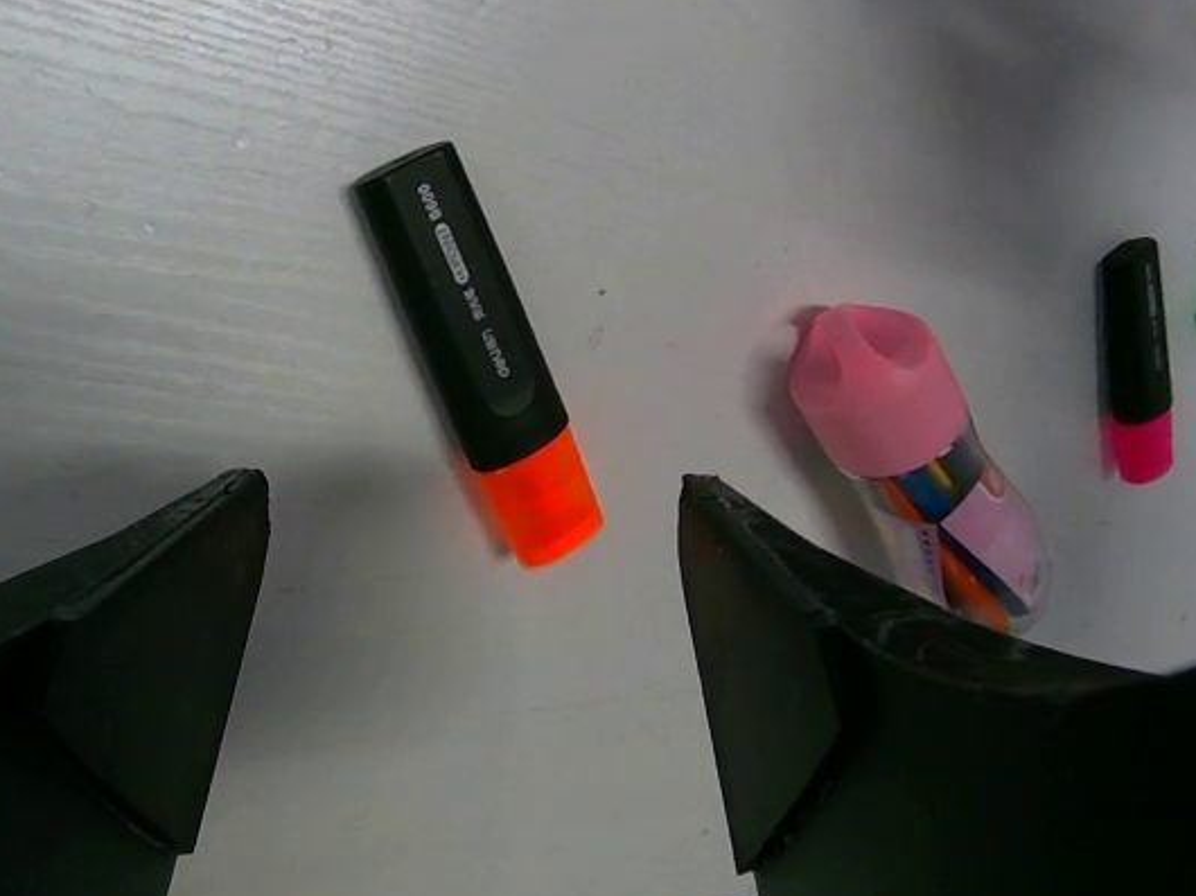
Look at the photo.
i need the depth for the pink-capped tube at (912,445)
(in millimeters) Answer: 245 mm
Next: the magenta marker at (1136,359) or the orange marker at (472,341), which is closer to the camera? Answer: The orange marker
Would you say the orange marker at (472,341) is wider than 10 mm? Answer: Yep
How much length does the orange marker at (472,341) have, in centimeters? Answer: 10.4 cm
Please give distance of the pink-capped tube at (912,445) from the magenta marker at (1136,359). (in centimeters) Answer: 17.3 cm
